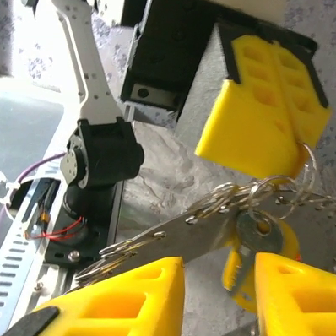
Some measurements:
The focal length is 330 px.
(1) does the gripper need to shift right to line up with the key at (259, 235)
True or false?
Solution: true
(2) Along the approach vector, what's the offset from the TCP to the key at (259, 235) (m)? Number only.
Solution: 0.027
